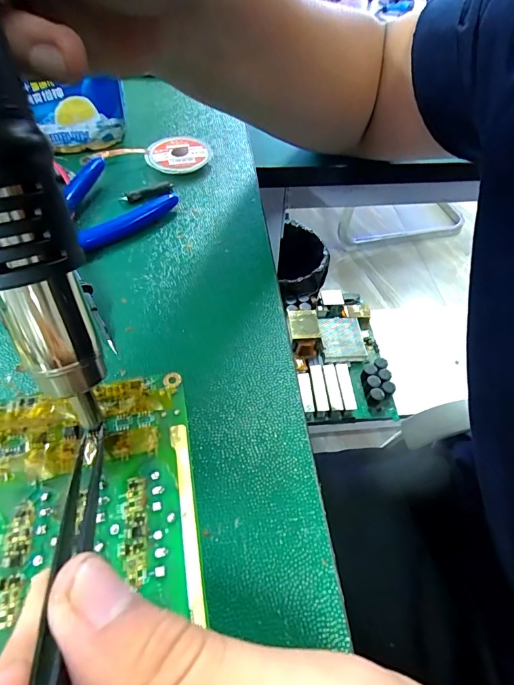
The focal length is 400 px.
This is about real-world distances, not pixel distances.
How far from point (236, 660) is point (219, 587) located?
0.093 metres

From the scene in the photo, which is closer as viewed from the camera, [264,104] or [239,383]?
[239,383]

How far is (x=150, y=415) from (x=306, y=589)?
3.55 inches

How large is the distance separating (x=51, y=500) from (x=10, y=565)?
0.069 ft

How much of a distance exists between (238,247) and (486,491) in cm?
23.9

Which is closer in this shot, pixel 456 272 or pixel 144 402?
pixel 144 402

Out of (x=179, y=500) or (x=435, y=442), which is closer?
(x=179, y=500)

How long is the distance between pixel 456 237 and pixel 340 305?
2.711 ft

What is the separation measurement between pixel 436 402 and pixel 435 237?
684 mm

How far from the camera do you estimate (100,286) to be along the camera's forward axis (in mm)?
244

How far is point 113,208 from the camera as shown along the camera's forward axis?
29.6cm

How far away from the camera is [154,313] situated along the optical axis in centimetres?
23.6

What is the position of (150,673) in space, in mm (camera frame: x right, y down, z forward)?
(-18, 55, 66)

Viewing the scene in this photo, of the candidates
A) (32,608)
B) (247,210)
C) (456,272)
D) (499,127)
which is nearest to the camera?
(32,608)

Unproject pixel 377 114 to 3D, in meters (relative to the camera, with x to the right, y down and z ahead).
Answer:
(0.094, -0.178, 0.311)

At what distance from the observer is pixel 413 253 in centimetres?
150.1

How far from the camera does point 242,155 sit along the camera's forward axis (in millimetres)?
346

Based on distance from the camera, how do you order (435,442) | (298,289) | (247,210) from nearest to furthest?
(247,210) → (435,442) → (298,289)

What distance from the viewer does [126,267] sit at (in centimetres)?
25.7

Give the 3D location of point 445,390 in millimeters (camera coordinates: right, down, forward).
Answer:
(581, 149, 1227)

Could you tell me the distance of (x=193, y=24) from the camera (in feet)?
0.522

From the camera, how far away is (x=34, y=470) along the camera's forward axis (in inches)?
5.63

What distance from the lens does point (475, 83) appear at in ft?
0.776
